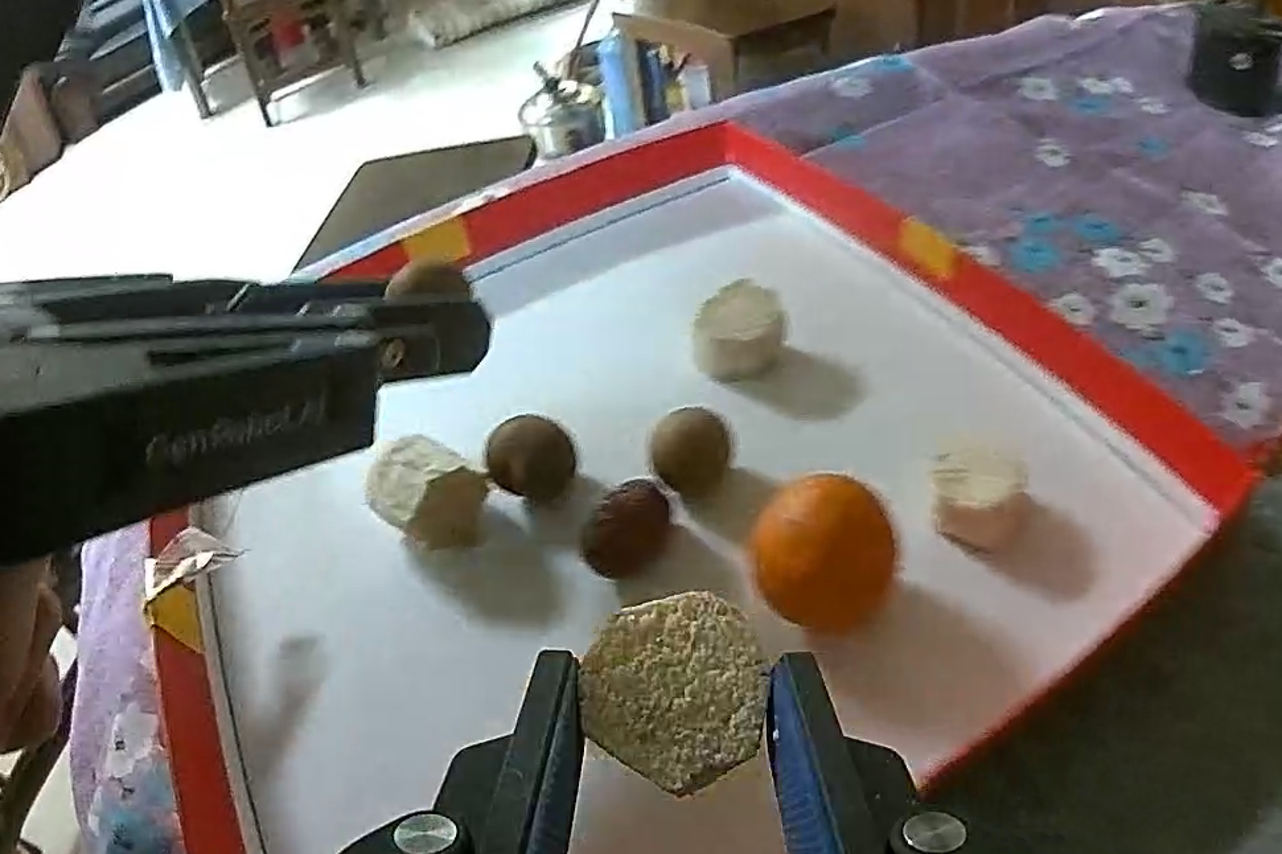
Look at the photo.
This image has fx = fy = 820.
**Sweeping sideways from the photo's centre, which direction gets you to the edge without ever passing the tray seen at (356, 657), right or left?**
right

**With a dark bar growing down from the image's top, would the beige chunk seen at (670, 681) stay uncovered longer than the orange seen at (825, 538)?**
yes

